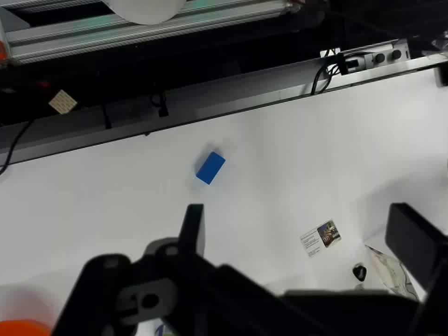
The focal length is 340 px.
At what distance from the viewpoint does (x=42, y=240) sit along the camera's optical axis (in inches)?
26.38

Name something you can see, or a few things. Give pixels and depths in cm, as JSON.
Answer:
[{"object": "blue block", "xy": [210, 168], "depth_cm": 68.4}]

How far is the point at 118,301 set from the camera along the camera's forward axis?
0.320ft

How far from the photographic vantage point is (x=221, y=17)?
601mm

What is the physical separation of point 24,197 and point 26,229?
0.062 meters

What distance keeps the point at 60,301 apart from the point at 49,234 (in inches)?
5.32

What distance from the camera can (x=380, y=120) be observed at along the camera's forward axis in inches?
29.06

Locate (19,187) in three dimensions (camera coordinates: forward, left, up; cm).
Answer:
(66.0, 38.7, -3.8)

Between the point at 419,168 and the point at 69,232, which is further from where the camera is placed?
the point at 419,168

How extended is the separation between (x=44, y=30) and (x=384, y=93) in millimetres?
665

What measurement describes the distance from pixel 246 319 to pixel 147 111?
97.5 cm

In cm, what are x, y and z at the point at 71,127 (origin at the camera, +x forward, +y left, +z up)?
(97.1, 42.7, 11.3)

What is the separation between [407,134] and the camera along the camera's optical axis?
74.9 cm

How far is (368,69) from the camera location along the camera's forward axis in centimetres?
94.7

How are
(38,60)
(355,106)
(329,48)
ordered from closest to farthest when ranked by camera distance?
(38,60)
(355,106)
(329,48)

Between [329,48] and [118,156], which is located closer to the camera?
[118,156]

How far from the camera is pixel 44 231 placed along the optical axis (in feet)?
2.196

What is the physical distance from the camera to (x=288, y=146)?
0.716 metres
